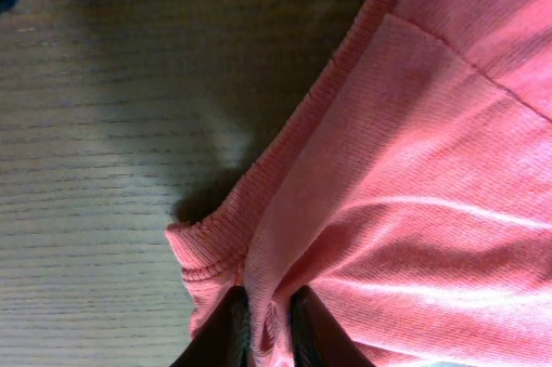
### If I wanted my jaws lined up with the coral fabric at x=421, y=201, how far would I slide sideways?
Right 40 millimeters.

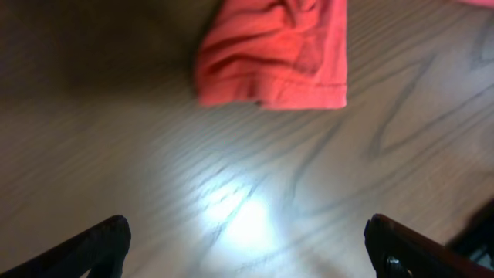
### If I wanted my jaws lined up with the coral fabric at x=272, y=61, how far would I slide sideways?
Right 18 millimeters.

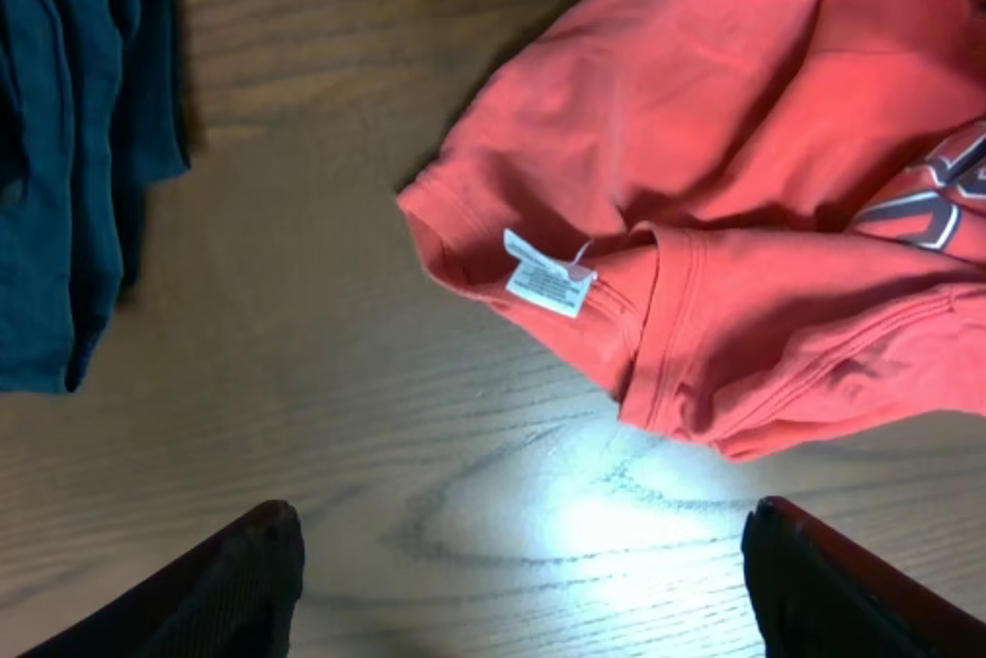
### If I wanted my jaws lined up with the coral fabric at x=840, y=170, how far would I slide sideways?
Right 144 millimeters.

